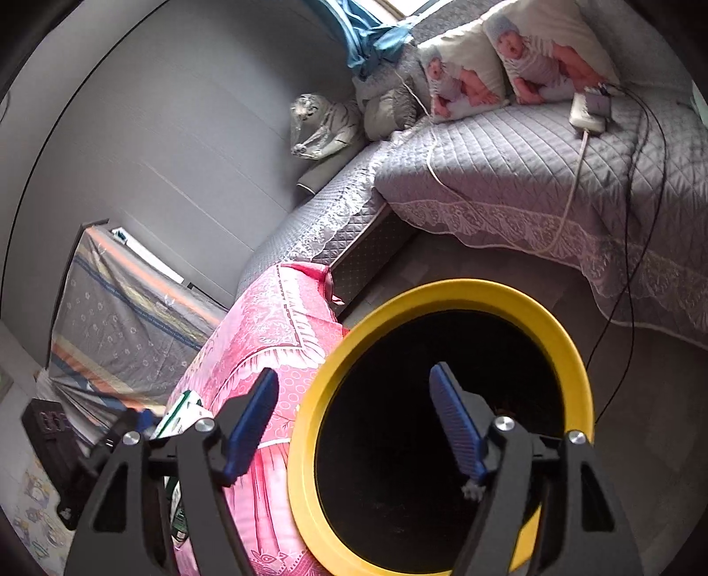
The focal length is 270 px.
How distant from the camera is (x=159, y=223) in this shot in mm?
1652

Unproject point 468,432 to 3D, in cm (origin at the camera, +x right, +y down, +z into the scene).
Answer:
(3.6, 4.1, 7.3)

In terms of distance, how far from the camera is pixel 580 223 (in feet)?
1.094

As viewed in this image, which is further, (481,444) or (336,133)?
(336,133)

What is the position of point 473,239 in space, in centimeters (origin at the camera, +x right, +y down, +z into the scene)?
(36.1, -18.8, 75.1)

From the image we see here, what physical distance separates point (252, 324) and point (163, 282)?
140.3cm

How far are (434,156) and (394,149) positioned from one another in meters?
0.449

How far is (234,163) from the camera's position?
1.714 metres

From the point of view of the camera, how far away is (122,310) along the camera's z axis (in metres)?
1.306

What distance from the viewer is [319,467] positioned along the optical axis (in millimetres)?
239

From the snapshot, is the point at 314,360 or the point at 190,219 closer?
the point at 314,360

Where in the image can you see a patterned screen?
[115, 319]

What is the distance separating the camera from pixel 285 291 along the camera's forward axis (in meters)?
0.643

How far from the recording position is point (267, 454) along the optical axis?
0.259m

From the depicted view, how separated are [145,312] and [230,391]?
151.2 cm

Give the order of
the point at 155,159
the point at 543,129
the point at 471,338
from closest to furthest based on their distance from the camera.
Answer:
the point at 471,338 < the point at 543,129 < the point at 155,159

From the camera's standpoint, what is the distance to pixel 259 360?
0.411 m

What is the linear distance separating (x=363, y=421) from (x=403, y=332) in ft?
0.360
